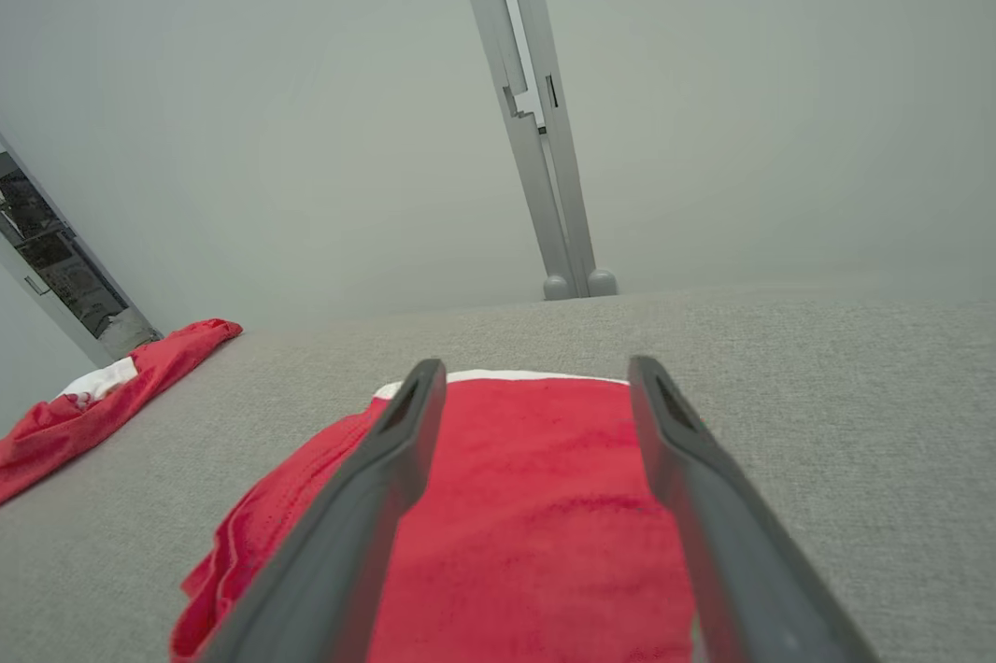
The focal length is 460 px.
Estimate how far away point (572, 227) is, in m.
0.65
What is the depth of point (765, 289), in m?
0.34
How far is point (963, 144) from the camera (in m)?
0.47
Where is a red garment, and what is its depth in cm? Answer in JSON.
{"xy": [169, 360], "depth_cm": 44.9}
